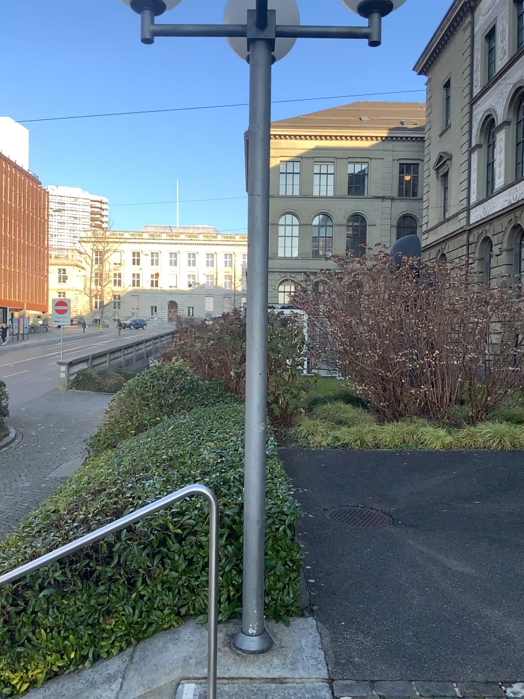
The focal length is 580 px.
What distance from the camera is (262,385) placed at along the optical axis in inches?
119

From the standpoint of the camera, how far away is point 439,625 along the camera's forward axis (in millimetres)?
3264

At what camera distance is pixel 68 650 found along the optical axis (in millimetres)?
3330

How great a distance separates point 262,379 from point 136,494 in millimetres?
1604

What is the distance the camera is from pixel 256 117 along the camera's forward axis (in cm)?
292

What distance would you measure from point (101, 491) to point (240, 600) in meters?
1.56

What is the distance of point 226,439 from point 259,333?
2223mm

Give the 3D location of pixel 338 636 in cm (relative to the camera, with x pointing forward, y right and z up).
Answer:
(314, 42, -159)

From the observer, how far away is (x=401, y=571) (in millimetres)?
4043

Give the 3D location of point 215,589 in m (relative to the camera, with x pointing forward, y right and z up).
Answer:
(3.35, -0.26, -1.43)

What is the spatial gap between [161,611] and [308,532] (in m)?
1.84

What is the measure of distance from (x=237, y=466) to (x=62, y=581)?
1425mm

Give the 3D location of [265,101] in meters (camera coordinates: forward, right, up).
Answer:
(2.92, 0.02, 1.21)

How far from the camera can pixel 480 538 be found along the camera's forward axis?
4.68m

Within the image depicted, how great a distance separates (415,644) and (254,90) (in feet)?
9.84

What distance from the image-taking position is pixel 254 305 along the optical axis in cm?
299

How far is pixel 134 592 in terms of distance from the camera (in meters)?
3.40

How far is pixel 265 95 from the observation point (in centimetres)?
294
